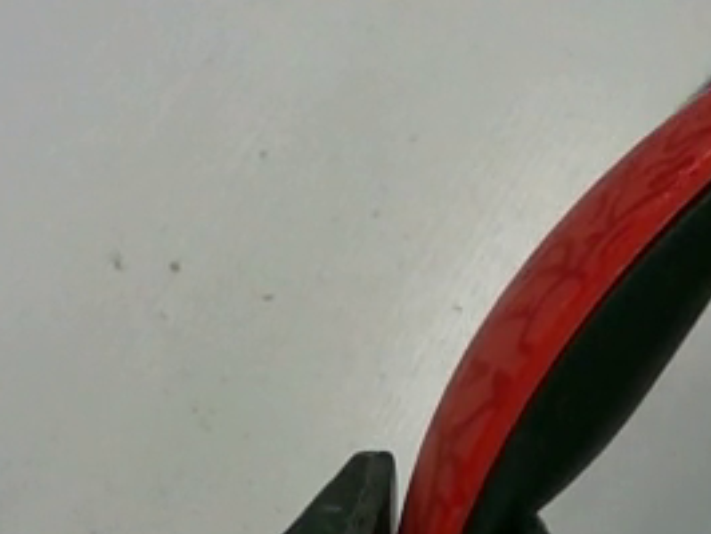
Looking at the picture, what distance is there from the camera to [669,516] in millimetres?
462

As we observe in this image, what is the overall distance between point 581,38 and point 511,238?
115mm

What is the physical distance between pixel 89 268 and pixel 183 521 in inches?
5.09

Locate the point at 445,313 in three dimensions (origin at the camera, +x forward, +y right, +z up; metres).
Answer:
(0.497, 0.043, -0.023)

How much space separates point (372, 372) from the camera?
49.0 centimetres

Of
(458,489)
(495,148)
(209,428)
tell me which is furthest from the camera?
(495,148)

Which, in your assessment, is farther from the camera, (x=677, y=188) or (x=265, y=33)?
(x=265, y=33)

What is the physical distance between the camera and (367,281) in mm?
504

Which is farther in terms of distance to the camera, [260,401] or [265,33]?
[265,33]

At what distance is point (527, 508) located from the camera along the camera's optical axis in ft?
0.337

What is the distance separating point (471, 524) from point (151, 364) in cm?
41.2

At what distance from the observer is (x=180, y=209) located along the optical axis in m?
0.519

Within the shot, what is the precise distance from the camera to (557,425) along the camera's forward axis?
100mm

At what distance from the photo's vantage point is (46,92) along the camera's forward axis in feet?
1.776

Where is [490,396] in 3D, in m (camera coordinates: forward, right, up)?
(0.100, 0.013, -0.013)

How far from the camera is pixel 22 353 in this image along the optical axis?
0.501m

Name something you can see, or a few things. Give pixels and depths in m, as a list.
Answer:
- headband (600, 244): 0.100 m

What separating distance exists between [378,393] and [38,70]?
0.235 metres
